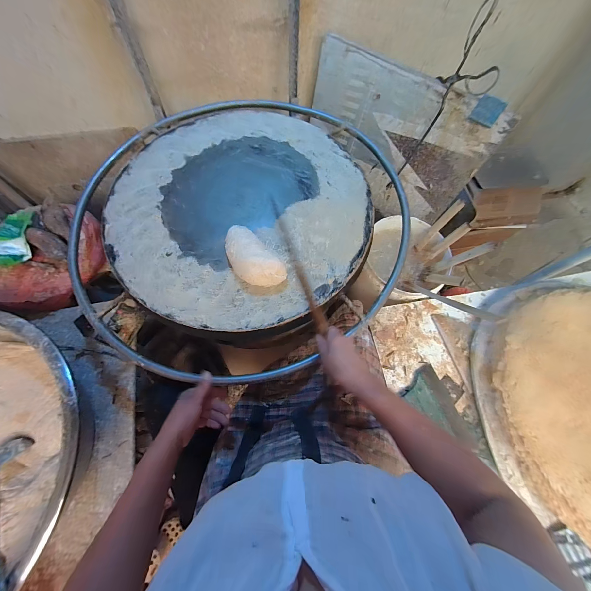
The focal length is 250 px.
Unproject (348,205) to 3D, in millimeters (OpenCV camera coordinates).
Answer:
(130, -223, 613)

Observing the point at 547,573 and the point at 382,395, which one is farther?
the point at 382,395

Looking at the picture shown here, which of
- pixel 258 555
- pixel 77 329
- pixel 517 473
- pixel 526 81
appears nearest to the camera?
pixel 258 555

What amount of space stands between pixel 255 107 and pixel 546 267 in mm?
1264

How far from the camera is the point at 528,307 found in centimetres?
66.8

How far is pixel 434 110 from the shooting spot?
72.1 centimetres

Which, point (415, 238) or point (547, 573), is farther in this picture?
point (415, 238)

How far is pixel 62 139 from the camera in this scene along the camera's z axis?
845mm

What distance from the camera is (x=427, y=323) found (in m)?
0.72

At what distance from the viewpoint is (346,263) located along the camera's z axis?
21.93 inches

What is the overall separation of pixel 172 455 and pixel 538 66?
5.668ft

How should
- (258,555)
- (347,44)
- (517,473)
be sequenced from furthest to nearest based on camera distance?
(347,44) → (517,473) → (258,555)

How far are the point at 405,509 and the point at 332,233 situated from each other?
19.43 inches

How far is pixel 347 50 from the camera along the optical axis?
740 mm

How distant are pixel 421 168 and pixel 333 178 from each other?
419mm

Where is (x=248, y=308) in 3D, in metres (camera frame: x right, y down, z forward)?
(-0.096, 0.026, 0.515)

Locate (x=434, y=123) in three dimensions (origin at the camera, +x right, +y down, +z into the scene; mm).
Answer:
(421, -520, 751)

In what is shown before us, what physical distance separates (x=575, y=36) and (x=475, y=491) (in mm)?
1509

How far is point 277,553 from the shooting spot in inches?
8.58

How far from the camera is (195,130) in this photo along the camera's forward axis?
686mm

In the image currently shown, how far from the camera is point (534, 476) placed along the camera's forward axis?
0.54 metres

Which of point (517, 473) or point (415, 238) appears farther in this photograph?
point (415, 238)

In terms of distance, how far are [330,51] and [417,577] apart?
1122 millimetres
